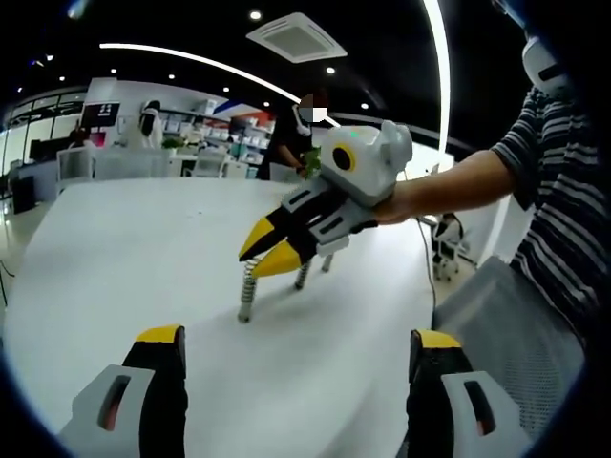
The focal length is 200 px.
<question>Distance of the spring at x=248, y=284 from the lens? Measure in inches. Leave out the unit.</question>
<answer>7.8</answer>
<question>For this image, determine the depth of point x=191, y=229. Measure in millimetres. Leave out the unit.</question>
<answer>401</answer>
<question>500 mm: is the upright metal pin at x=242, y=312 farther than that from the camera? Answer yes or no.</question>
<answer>no</answer>
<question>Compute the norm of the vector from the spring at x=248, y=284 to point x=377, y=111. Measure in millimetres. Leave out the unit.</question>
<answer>5095</answer>
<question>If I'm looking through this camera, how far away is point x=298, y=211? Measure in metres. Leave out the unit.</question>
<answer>0.210</answer>
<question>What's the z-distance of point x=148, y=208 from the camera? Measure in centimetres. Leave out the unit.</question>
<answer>44.2</answer>
